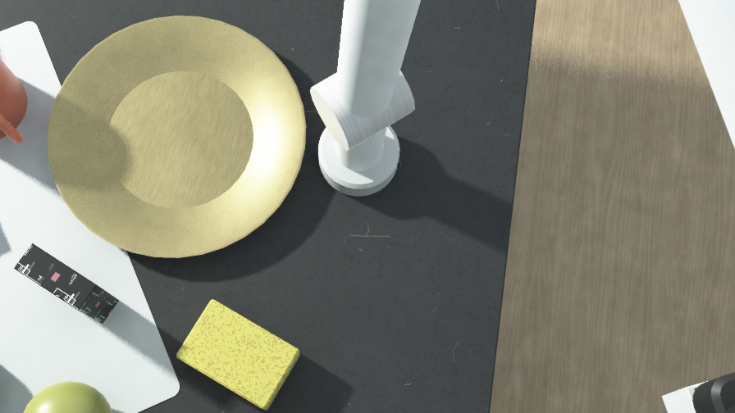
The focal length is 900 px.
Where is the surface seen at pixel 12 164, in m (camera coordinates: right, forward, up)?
(-0.376, 0.949, 0.045)

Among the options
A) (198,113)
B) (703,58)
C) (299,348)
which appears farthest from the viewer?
(198,113)

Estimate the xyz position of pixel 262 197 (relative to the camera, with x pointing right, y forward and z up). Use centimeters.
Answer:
(-11.0, 93.1, 0.9)

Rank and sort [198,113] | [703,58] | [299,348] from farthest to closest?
[198,113] > [299,348] > [703,58]

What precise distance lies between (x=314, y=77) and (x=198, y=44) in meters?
0.131

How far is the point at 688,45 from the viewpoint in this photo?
1994 mm

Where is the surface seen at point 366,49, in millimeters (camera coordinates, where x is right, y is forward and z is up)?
(-1, 621, 109)

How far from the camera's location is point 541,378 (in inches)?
70.47

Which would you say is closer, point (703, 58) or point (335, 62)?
point (703, 58)

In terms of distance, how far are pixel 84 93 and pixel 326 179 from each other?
0.902ft

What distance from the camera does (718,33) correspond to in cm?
24.5

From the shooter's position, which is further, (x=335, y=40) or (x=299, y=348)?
(x=335, y=40)

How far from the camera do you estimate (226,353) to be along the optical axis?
869 millimetres

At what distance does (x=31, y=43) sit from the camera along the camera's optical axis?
986 mm

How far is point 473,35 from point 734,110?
0.769 metres

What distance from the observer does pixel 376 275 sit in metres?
0.930

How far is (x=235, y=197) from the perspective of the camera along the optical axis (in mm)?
939

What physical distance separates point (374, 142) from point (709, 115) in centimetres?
133.7

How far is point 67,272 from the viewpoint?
831mm

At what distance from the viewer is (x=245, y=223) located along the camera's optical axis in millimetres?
920

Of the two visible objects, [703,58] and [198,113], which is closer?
[703,58]

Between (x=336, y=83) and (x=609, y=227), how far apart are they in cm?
124.9

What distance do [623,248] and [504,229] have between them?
0.999 metres
